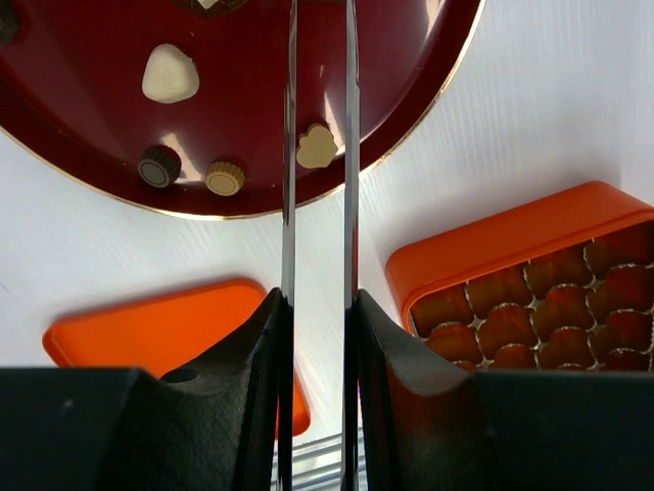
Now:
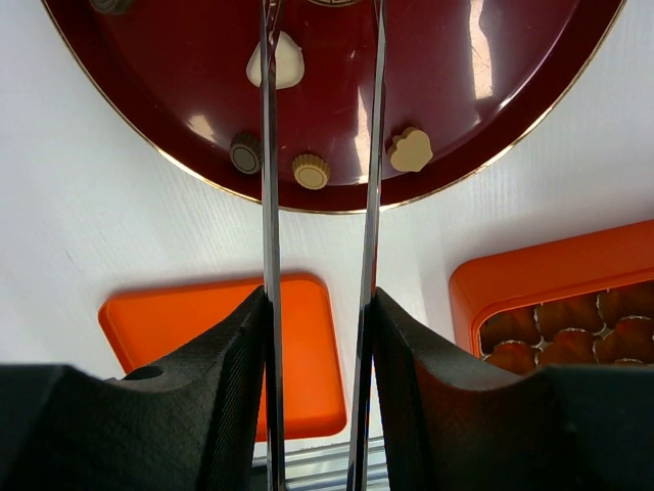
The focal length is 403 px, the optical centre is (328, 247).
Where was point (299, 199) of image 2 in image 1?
[216, 207]
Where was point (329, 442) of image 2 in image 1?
[300, 442]
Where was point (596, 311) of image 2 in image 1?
[525, 283]
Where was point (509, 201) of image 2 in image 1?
[428, 184]
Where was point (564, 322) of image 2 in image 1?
[498, 298]
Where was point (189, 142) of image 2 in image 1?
[99, 164]
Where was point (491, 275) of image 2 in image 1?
[419, 260]
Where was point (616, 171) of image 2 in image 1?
[528, 143]
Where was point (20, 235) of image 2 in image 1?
out of view
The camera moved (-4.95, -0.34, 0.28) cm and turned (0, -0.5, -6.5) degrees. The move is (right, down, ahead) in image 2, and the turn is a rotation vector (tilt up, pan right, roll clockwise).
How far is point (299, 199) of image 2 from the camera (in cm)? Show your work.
In image 1: (216, 207)
Lens distortion: small
With the camera's turn undone = (216, 207) rotated by (0, 0.5, 6.5) degrees = (225, 195)
Disparity in x = 225 − 299 = -74 px
Pixels from centre = 225 − 328 = -103 px
Depth = (focal length × move right − pixels from centre × move ahead) ÷ disparity = (403 × (-4.95) − (-103) × 0.28) ÷ (-74) = (-1994.85 − (-28.84)) ÷ (-74) = -1966.01 ÷ (-74) = 26.6 cm
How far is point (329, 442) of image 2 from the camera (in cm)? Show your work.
In image 1: (300, 442)
Lens distortion: small
With the camera's turn undone = (300, 442) rotated by (0, 0.5, 6.5) degrees = (282, 438)
Disparity in x = 282 − 329 = -47 px
Pixels from centre = 282 − 328 = -46 px
Depth = (focal length × move right − pixels from centre × move ahead) ÷ disparity = (403 × (-4.95) − (-46) × 0.28) ÷ (-47) = (-1994.85 − (-12.88)) ÷ (-47) = -1981.97 ÷ (-47) = 42.2 cm
